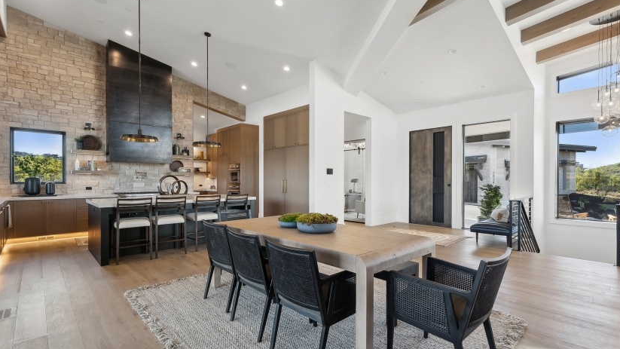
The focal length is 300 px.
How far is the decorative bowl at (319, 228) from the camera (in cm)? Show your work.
Edges: (296, 226), (336, 228)
Real size ≈ 31.7 cm
Size in the image = √((336 − 296)² + (228 − 226)²) = 40 px
Depth = focal length × real size / size in the image = 300 × 31.7 / 40 = 237.8 cm
